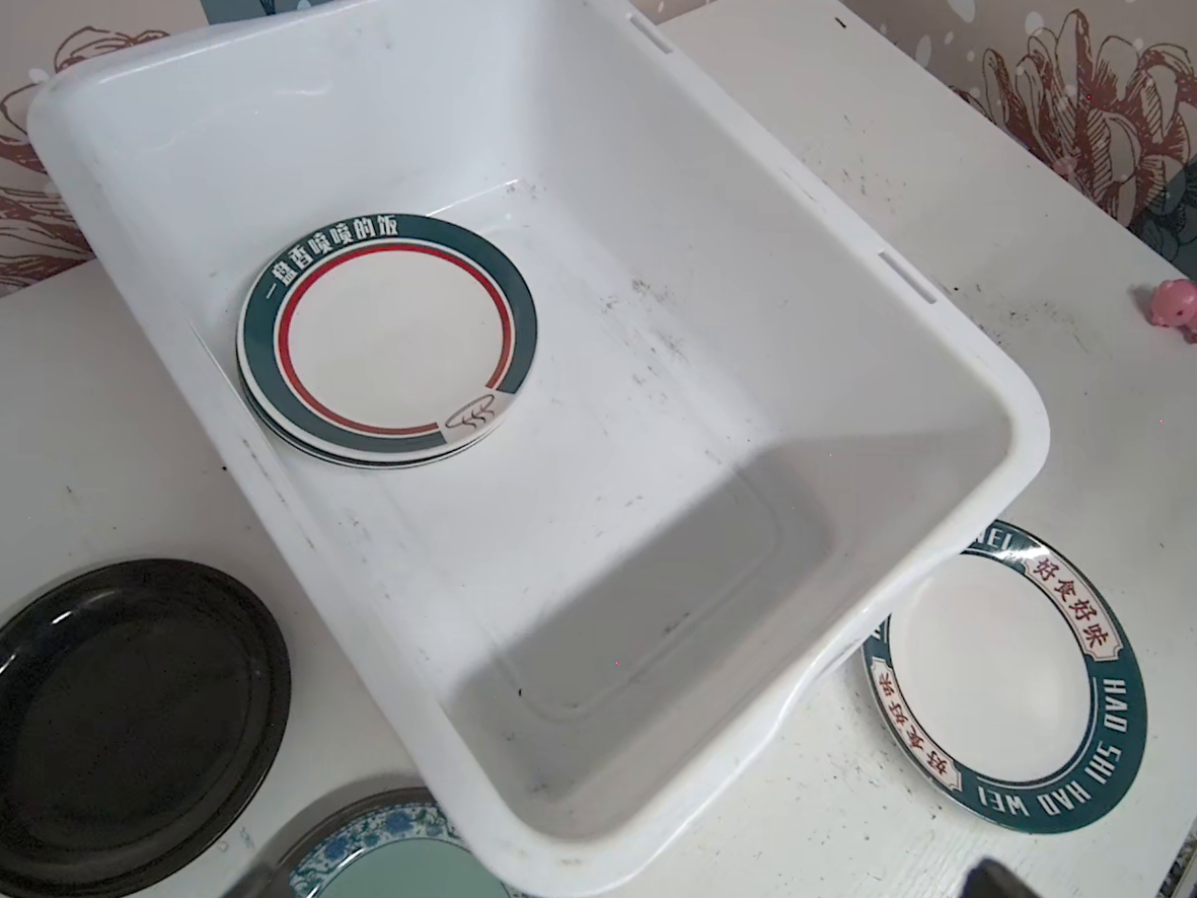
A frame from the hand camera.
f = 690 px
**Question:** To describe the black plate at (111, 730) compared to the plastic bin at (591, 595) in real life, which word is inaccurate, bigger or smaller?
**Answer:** bigger

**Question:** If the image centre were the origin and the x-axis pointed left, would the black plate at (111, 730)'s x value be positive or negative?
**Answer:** positive

